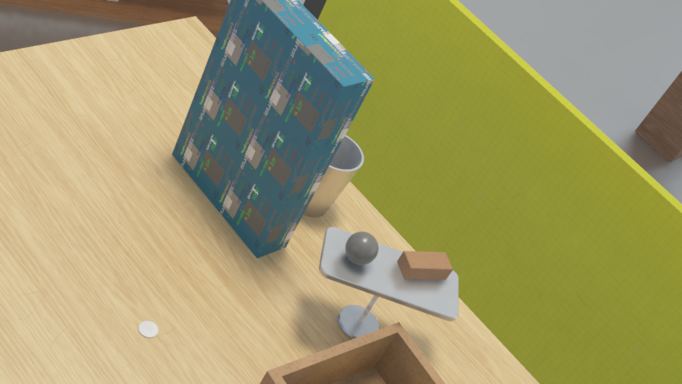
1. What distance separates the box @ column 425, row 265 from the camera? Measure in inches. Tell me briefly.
Roughly 47.4in from the viewpoint.
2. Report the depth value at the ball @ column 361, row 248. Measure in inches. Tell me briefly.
Close to 45.9in.
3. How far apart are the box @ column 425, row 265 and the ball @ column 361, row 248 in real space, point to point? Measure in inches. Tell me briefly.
About 3.5in.
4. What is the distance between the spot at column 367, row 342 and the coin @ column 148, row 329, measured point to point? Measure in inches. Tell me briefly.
My estimate is 9.9in.
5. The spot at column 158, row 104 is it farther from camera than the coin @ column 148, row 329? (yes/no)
yes
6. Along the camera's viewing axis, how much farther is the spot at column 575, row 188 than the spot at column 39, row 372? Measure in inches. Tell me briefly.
Close to 21.9in.
